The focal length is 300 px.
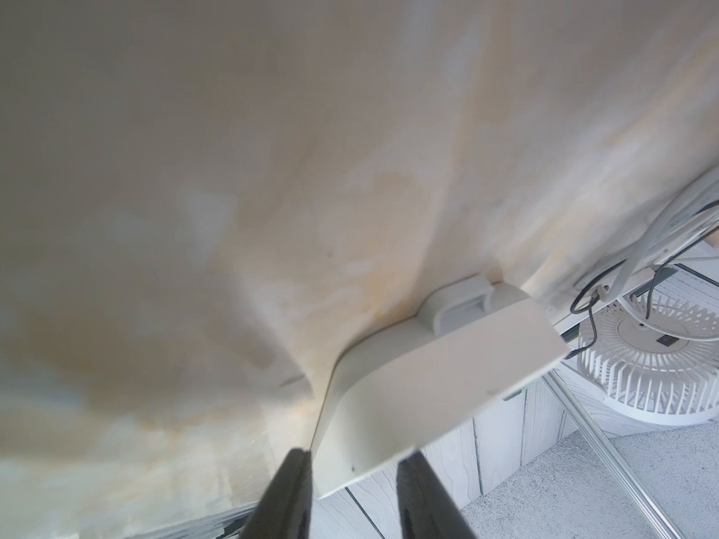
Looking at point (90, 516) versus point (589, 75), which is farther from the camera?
point (90, 516)

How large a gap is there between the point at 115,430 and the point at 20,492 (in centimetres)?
2.5

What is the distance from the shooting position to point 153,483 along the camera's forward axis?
0.099 metres

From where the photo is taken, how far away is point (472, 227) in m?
0.063

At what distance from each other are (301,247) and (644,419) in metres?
0.412

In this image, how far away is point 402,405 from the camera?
0.077 metres

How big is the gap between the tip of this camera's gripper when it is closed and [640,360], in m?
0.379

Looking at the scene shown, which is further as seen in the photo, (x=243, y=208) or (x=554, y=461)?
(x=554, y=461)

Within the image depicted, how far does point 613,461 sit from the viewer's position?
728 mm

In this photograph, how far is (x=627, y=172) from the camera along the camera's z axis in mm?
85

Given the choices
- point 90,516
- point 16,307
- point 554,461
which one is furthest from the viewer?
point 554,461

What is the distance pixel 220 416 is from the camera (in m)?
0.080

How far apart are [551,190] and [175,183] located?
71 millimetres

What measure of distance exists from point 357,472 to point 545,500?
88.5 centimetres

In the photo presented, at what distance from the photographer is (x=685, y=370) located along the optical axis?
308mm

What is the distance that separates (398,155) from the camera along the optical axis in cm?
3.9

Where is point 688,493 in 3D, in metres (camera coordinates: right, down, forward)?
(0.683, 0.438, 0.658)

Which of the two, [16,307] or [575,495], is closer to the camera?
[16,307]

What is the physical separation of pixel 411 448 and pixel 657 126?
8.7 cm

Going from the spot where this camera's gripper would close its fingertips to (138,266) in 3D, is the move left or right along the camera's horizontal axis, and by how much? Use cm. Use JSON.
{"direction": "left", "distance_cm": 1.8}

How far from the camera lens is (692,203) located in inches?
5.82

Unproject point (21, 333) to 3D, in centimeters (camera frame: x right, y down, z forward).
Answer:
(-3.7, 0.7, 3.1)

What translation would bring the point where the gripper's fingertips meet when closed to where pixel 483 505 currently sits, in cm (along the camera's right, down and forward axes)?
(29.3, 46.2, 61.4)

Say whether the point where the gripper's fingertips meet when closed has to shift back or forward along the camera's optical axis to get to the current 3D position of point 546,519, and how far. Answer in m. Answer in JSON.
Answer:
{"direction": "forward", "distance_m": 0.594}

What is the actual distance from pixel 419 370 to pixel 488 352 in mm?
23

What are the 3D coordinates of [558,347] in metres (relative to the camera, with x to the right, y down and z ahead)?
(0.063, 0.023, 0.099)

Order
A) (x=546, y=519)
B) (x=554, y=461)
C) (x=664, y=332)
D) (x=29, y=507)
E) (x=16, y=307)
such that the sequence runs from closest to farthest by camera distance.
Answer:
(x=16, y=307)
(x=29, y=507)
(x=664, y=332)
(x=546, y=519)
(x=554, y=461)
